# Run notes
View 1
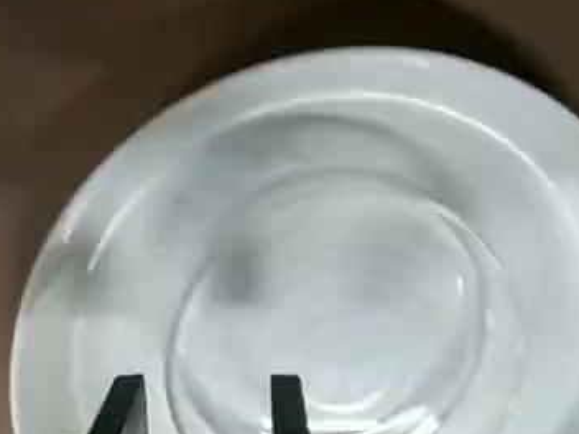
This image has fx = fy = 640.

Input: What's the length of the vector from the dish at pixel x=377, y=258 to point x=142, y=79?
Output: 8.3 centimeters
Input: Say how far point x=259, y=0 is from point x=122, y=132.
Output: 5.1 centimeters
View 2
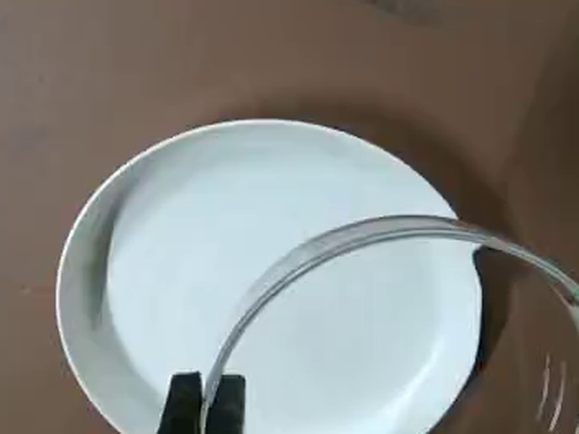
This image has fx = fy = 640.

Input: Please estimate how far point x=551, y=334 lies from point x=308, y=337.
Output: 11.1 centimeters
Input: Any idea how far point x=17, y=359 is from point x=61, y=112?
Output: 13.2 centimeters
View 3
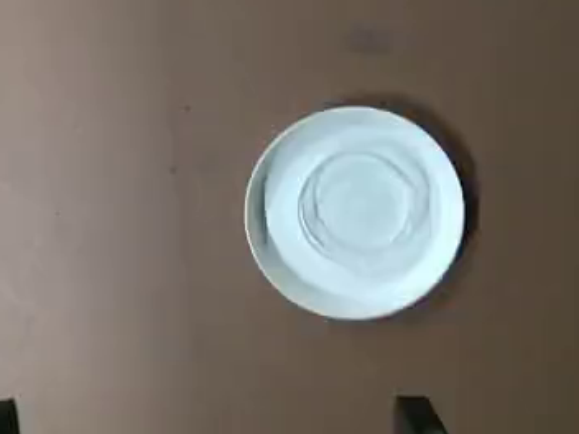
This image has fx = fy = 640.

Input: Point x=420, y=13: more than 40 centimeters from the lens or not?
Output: Yes
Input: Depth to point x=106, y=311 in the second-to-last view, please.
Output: 29.5 centimeters
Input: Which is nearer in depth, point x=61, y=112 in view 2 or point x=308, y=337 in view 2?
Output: Point x=61, y=112 in view 2
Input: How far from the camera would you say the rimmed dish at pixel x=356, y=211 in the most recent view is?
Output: 56.2 centimeters
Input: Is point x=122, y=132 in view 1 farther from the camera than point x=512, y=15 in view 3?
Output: No
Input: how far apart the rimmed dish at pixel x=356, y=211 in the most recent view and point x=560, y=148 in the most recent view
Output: 17.7 centimeters
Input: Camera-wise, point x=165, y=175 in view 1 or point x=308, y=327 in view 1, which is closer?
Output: Point x=165, y=175 in view 1
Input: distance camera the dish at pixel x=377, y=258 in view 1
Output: 18.7 centimeters
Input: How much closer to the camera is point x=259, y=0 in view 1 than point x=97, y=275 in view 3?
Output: 42.4 centimeters
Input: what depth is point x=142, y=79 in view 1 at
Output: 16.6 centimeters
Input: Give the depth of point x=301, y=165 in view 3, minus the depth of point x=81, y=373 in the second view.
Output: 26.3 centimeters
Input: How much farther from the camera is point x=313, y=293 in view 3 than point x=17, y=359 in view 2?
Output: 26.4 centimeters
